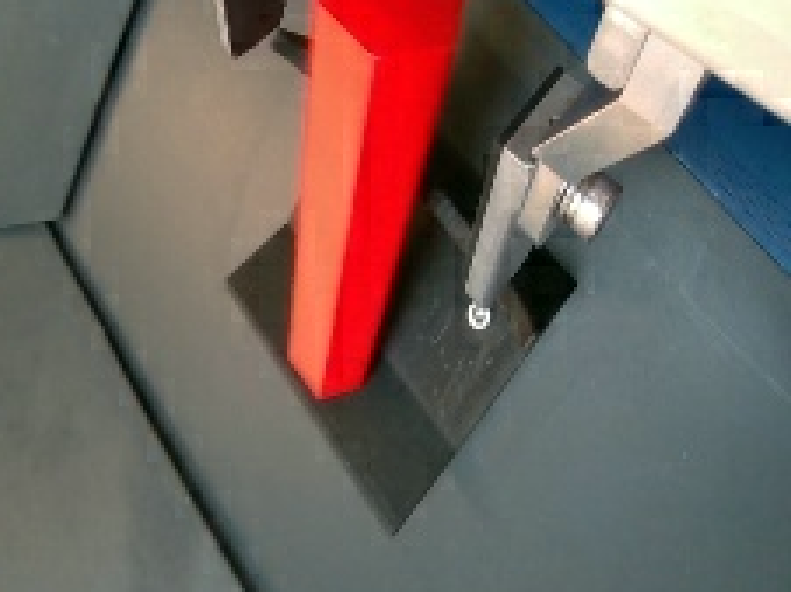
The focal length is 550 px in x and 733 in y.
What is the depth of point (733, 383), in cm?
19.4
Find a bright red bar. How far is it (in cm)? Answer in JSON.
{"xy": [386, 8], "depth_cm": 13.4}
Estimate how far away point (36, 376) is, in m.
0.36
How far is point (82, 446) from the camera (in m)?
0.35
